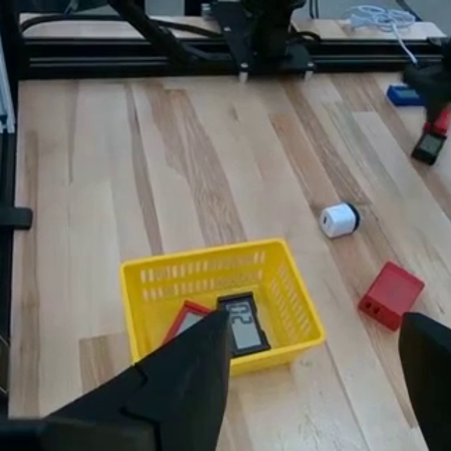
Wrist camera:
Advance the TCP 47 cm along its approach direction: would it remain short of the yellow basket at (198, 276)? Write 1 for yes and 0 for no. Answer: 0
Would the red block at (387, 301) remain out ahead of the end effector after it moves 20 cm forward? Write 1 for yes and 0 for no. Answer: 1
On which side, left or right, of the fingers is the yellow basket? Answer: left
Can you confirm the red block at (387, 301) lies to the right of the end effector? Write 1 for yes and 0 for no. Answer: 1
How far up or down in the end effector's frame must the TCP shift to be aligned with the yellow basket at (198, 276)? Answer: 11.2 cm down
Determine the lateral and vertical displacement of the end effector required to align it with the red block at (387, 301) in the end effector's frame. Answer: 9.8 cm right / 14.3 cm down
